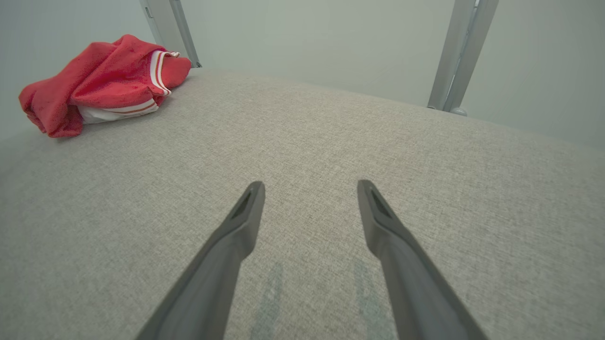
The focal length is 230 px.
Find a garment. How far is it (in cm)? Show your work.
Location: (112, 84)
Edges: (93, 43), (116, 119)
Apparent size = √((116 - 93)² + (119 - 43)²) = 79 px
Actual size ≈ 10.0 cm
Distance from the camera = focal length × actual size / apparent size = 230 × 10.0 / 79 = 29.1 cm
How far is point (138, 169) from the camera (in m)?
0.223
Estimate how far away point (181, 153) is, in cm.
23.7
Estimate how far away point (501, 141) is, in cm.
21.7
